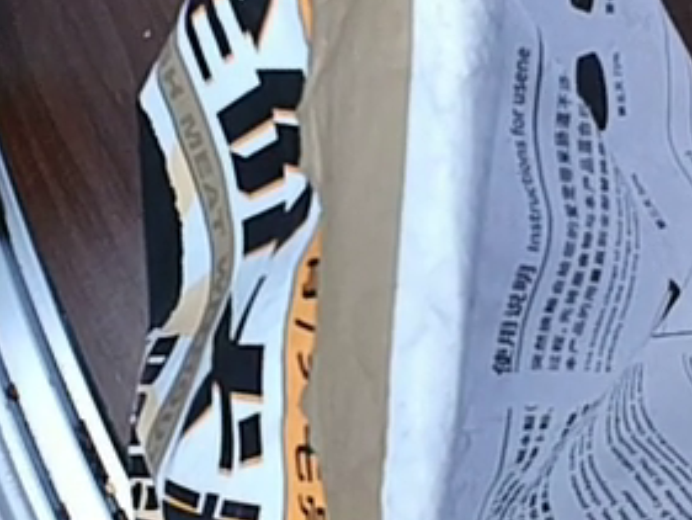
Need the farther of the spot at pixel column 99, row 208 and the spot at pixel column 432, row 38 from the camera. the spot at pixel column 99, row 208
Depth reading at the spot at pixel column 577, row 173? 5.9 inches
distance from camera to the spot at pixel column 550, row 422? 5.9 inches
Please tell me the depth of the spot at pixel column 112, row 277 as seen from the camera. 15.5 inches
Okay, the spot at pixel column 368, row 166 versus the spot at pixel column 50, row 296: which one's closer to the camera? the spot at pixel column 368, row 166
